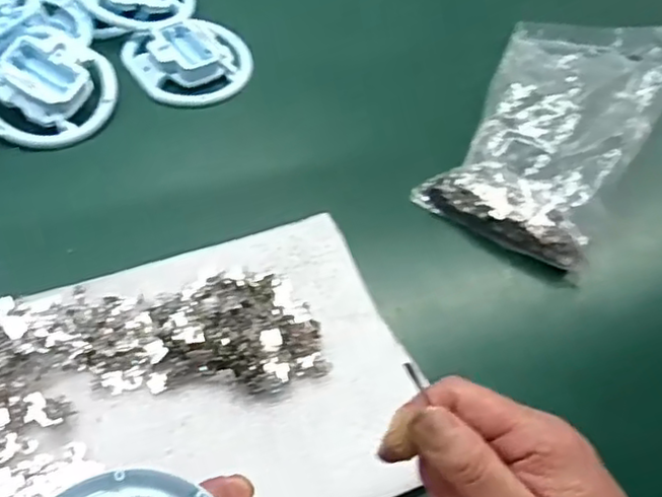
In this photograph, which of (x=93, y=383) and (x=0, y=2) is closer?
(x=93, y=383)

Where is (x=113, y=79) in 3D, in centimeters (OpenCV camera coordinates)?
(-17.4, -13.3, 51.5)

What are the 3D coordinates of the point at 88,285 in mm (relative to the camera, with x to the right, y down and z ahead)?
(-151, 23, 398)

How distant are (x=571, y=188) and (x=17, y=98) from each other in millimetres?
400

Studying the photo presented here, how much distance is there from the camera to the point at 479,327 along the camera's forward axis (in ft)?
1.504

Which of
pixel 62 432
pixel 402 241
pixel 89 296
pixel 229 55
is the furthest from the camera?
pixel 229 55

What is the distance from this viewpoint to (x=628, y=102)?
546mm

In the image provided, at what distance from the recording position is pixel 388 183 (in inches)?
21.02

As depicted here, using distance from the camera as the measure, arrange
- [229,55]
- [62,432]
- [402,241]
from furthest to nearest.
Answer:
[229,55], [402,241], [62,432]

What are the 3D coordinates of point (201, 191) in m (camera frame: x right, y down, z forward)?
(-0.105, -0.045, 0.526)

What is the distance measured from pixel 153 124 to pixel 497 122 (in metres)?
0.262

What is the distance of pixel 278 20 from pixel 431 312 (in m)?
0.446

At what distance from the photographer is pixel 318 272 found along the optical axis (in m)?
0.452

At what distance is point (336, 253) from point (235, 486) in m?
0.242

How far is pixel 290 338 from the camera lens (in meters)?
0.403

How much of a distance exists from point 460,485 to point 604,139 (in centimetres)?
33.7

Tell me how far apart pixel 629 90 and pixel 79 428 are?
463 mm

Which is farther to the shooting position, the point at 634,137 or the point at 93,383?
the point at 634,137

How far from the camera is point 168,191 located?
0.514 meters

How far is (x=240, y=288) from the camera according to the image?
418 mm

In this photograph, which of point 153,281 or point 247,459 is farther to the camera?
point 153,281

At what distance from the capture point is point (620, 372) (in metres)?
0.788

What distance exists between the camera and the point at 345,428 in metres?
0.385
